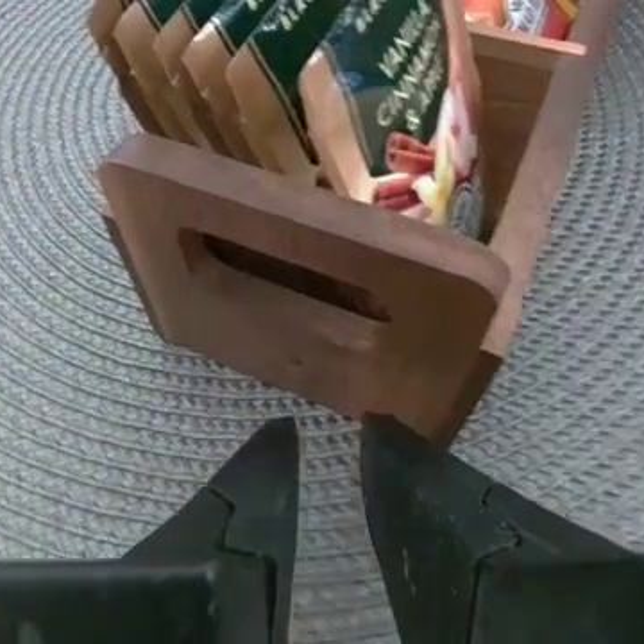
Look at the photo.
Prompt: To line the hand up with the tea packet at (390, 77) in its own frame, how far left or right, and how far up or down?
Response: To center the tea packet at (390, 77) on the tool axis, the gripper moves 1.0 cm to the right and 6.2 cm up.

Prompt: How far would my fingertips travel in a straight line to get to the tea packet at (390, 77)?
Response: The Euclidean distance from the gripper fingertips to the tea packet at (390, 77) is 6.3 cm.

